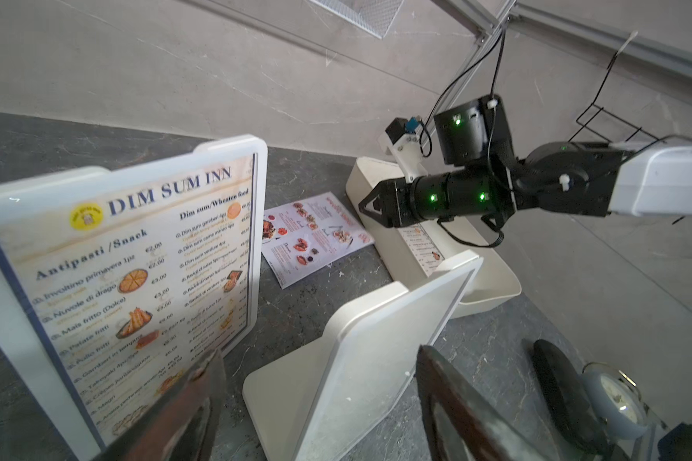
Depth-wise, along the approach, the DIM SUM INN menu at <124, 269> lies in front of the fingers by 59 millimetres.
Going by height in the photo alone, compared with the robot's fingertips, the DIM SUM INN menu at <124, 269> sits higher.
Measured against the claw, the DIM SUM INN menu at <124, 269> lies left.
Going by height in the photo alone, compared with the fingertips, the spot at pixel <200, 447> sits lower.
